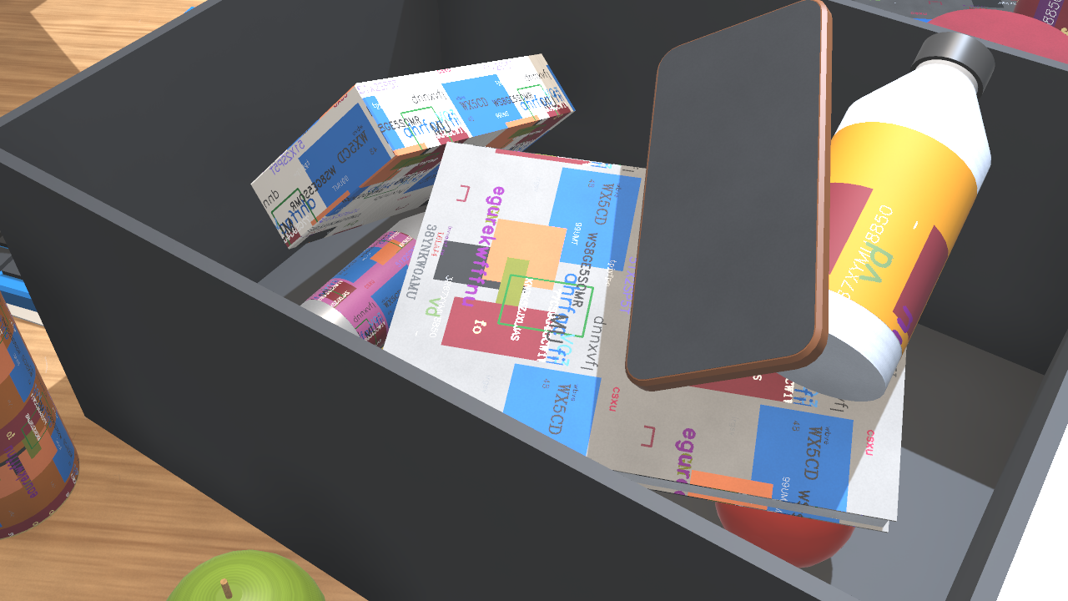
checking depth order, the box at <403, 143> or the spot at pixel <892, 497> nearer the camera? the spot at pixel <892, 497>
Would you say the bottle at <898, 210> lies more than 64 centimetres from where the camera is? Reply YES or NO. NO
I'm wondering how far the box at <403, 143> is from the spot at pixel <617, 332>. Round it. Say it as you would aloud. thirteen centimetres
